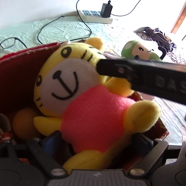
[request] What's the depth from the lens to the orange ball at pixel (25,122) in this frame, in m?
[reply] 0.178 meters
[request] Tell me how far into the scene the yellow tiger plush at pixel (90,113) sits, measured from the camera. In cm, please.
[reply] 13.4 centimeters
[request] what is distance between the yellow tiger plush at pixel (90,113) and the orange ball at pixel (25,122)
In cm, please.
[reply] 10.9 centimeters
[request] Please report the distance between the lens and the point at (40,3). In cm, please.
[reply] 44.2 centimeters
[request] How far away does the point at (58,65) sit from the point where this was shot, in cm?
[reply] 16.0 centimeters
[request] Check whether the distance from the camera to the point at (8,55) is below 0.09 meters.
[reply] no
